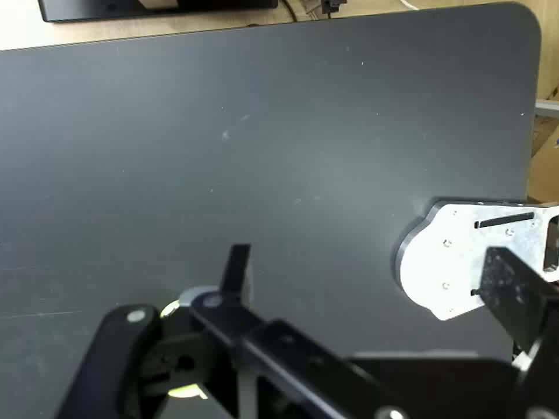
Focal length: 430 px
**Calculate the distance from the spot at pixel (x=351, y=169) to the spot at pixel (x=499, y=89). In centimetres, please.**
22.8

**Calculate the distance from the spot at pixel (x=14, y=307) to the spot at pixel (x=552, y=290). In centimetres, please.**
61.1

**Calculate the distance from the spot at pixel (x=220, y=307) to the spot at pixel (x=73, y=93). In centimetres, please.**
46.4

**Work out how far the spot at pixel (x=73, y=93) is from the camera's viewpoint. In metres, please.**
0.491

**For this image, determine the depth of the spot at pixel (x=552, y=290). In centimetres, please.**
12.6

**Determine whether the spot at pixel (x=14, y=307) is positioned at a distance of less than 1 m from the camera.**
Yes.

